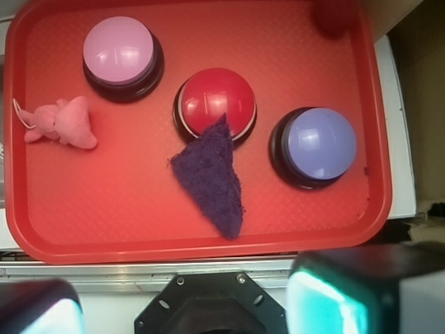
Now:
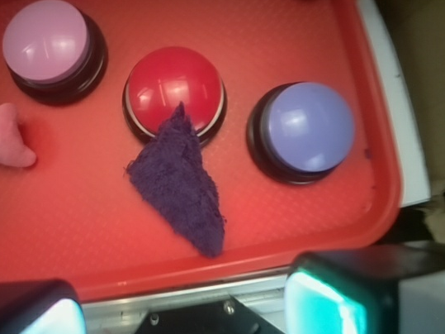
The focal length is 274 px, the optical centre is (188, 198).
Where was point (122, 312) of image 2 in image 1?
[153, 275]
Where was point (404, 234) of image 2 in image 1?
[391, 241]
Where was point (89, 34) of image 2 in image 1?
[154, 50]
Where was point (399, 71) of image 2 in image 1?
[401, 106]
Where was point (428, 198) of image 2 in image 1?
[414, 214]
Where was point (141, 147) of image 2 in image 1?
[184, 144]
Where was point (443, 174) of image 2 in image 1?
[430, 195]
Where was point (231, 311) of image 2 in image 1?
[242, 281]
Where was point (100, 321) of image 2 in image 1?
[134, 279]
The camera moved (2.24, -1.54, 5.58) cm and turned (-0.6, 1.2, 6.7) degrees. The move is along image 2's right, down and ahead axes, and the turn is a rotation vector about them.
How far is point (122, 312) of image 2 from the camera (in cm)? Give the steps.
Match in image 1: (153, 275)
Lens distortion: small
Without the rotation = (153, 275) rotated by (0.6, -1.2, -6.7) degrees = (156, 276)
Disparity in y = 276 − 312 = -36 px
Pixels from centre = 276 − 198 = 78 px
Depth = (focal length × move down − pixels from centre × move ahead) ÷ disparity = (274 × (-1.54) − 78 × 5.58) ÷ (-36) = (-421.96 − 435.24) ÷ (-36) = -857.2 ÷ (-36) = 23.8 cm
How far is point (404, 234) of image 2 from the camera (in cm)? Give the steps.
Match in image 1: (391, 241)
Lens distortion: too large to triangulate
Depth by eye ≈ 24.7 cm
